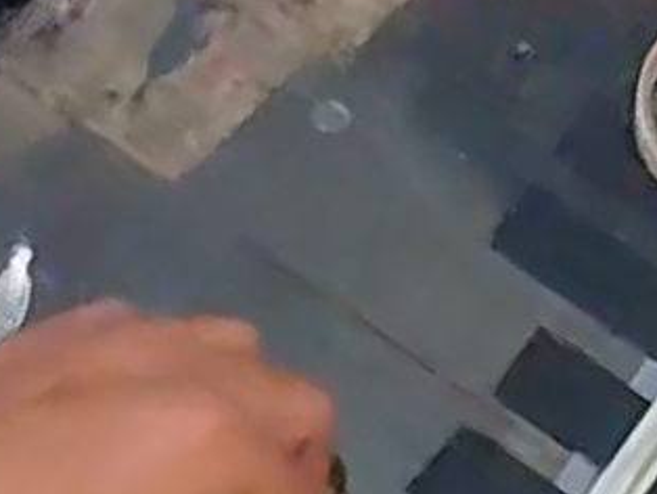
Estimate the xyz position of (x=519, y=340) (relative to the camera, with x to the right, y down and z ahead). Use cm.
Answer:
(5.5, 2.7, 40.9)

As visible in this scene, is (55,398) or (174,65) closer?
(55,398)

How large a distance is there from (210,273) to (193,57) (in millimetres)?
80

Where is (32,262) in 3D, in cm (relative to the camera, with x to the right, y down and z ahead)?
(-8.6, 0.4, 43.2)

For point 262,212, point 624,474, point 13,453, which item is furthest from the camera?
point 262,212

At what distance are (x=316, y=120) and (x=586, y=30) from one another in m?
0.09

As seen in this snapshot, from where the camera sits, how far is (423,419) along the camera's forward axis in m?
0.40

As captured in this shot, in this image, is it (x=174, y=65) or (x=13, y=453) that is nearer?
(x=13, y=453)

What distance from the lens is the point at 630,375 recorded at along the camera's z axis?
1.315 feet

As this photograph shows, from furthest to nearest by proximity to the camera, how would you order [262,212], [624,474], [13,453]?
[262,212] > [624,474] > [13,453]

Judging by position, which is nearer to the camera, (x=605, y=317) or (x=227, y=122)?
(x=605, y=317)

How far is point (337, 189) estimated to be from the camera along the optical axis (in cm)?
43.6

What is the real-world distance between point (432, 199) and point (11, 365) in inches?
6.03

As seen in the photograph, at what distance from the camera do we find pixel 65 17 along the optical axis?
470 mm

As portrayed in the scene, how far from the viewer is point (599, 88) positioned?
446 millimetres

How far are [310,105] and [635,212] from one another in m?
0.11

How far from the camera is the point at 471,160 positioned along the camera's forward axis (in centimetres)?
43.9

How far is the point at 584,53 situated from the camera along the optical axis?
452 mm

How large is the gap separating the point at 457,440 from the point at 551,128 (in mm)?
107

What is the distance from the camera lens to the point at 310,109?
452 mm

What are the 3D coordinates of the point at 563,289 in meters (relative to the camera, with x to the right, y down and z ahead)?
(0.069, 0.013, 0.416)

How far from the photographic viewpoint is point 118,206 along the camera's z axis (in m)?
0.44
